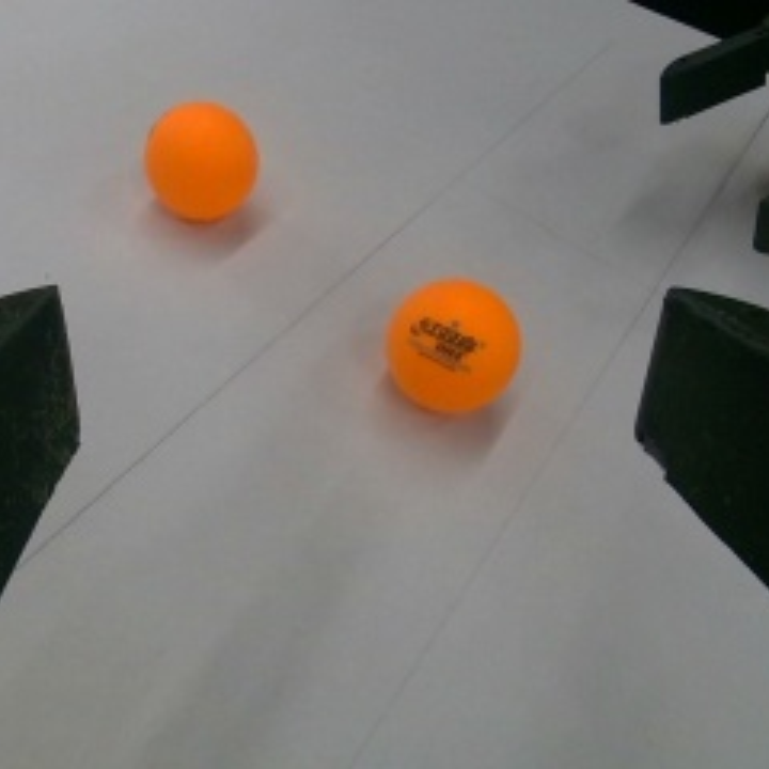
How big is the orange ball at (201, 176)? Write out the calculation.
Physical span ≈ 3.8 cm
Edges: (201, 104), (201, 219)
Apparent span = 219 - 104 = 115 px
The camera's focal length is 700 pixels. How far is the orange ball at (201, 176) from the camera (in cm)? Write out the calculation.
Depth = focal length × physical span / apparent span = 700 × 3.8 / 115 = 23.1 cm
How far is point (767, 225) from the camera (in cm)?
23.0
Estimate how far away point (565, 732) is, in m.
0.168
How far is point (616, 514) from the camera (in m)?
0.208
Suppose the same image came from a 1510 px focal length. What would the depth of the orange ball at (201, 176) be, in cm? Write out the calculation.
Depth = focal length × physical span / apparent span = 1510 × 3.8 / 115 = 49.9 cm
